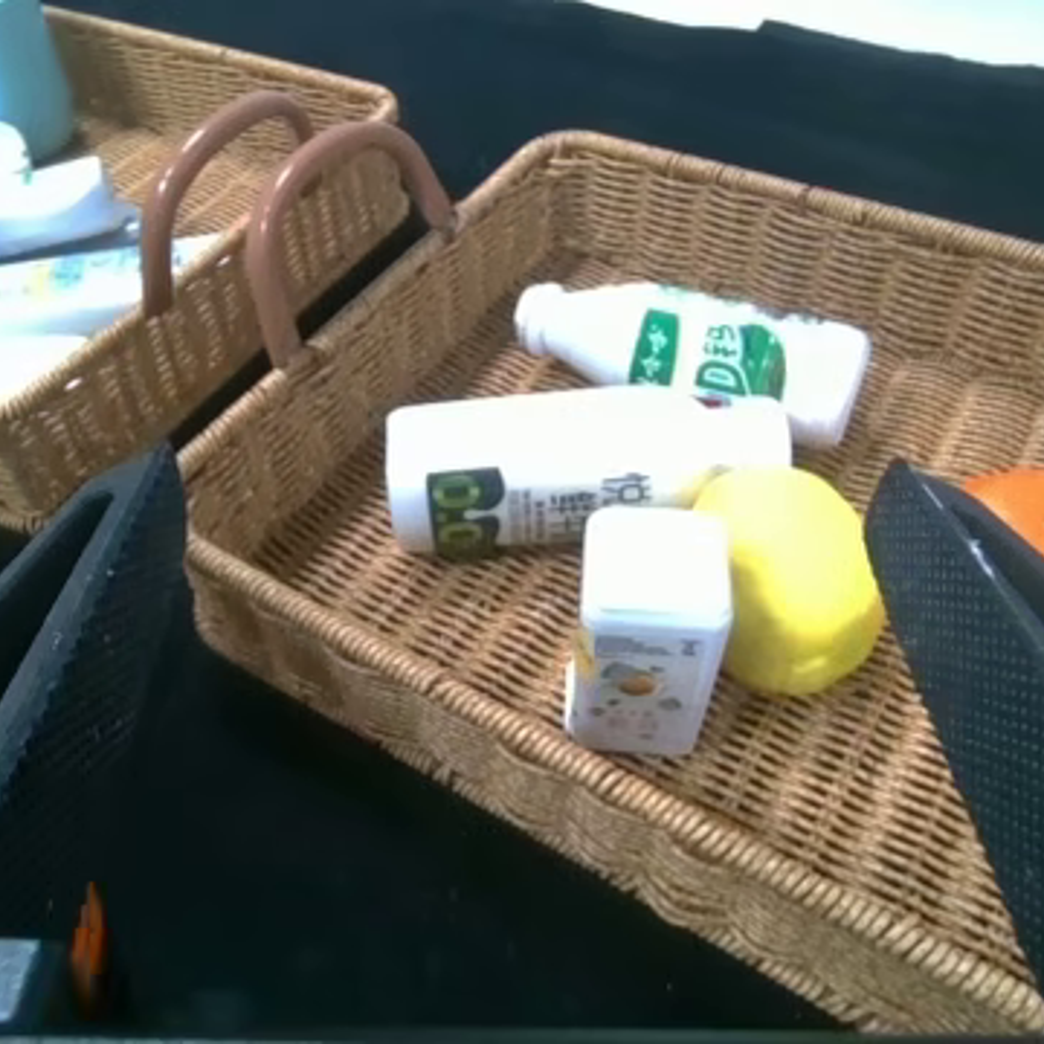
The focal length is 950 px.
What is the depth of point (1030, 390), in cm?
41.8
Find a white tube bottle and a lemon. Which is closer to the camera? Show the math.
White tube bottle: at (639, 332), depth ~ 39.1 cm
Lemon: at (804, 593), depth ~ 29.3 cm
Comparison: 29.3 < 39.1
Closer: lemon
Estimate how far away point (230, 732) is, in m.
0.342
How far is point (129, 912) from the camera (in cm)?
30.1
